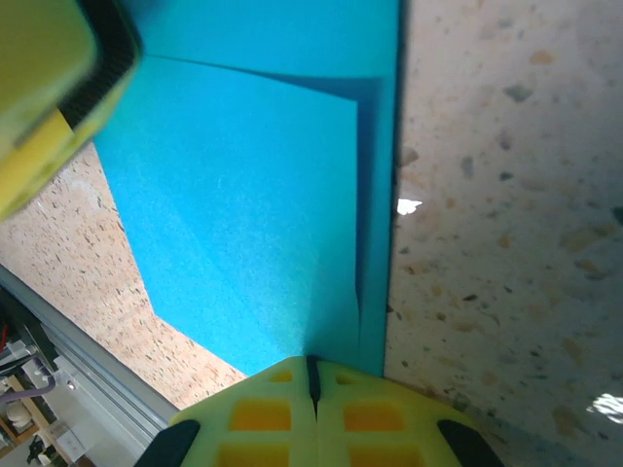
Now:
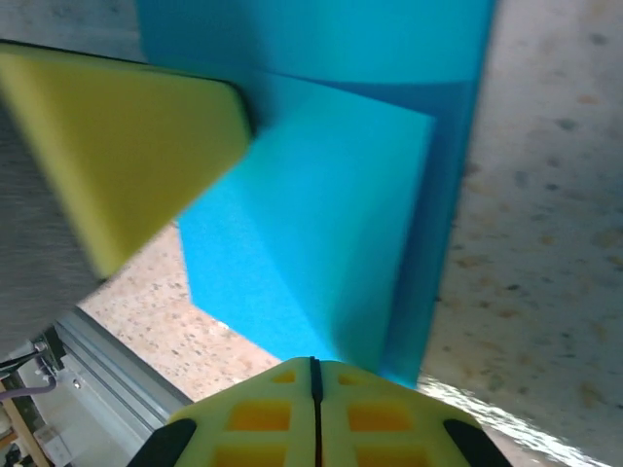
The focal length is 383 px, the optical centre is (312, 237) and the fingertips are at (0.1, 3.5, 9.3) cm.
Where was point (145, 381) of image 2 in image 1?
[131, 384]
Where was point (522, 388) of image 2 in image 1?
[490, 410]
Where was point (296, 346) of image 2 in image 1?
[255, 359]
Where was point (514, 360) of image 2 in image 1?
[479, 379]
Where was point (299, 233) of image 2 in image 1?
[238, 237]
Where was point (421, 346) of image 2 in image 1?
[381, 361]
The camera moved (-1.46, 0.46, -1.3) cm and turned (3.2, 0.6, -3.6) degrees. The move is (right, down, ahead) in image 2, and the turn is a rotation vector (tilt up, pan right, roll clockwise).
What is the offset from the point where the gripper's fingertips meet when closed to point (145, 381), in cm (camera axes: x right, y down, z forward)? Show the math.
Match in image 1: (131, 384)
Lens distortion: small
With the camera's turn undone = (131, 384) rotated by (-3.2, -0.6, 3.6) degrees = (112, 398)
Parallax in x = 112 - 145 = -33 px
Pixels from centre = 112 - 312 = -200 px
Depth = (focal length * move right - pixels from centre * move ahead) / parallax = (383 * (-1.46) - (-200) * (-1.3)) / (-33) = (-559.18 - 260) / (-33) = -819.18 / (-33) = 24.8 cm
Right of the camera: about -11.0 cm
Down from the camera: about 9.5 cm
Offset = (right, down, depth) - fingertips = (-11.0, 9.5, 24.8) - (0.1, 3.5, 9.3) = (-11.1, 6.0, 15.5) cm
If I closed now, would that point be between the fingertips? no
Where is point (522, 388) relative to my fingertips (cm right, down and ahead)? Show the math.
Match in image 1: (490, 410)
Lens distortion: small
With the camera's turn undone = (490, 410) rotated by (-3.2, -0.6, 3.6) degrees = (478, 447)
Parallax in y = 447 - 388 = 59 px
Pixels from centre = 447 - 237 = 210 px
Depth = (focal length * move down - pixels from centre * move ahead) / parallax = (383 * 0.46 - 210 * (-1.3)) / 59 = (176.18 - (-273)) / 59 = 449.18 / 59 = 7.6 cm
Right of the camera = (x - centre x) * depth / focal length = (522 - 312) * 7.6 / 383 = 4.2 cm
Down from the camera = (y - centre y) * depth / focal length = (388 - 237) * 7.6 / 383 = 3.0 cm
Offset = (right, down, depth) - fingertips = (4.2, 3.0, 7.6) - (0.1, 3.5, 9.3) = (4.1, -0.5, -1.7) cm
If I closed now, would that point be between the fingertips? maybe
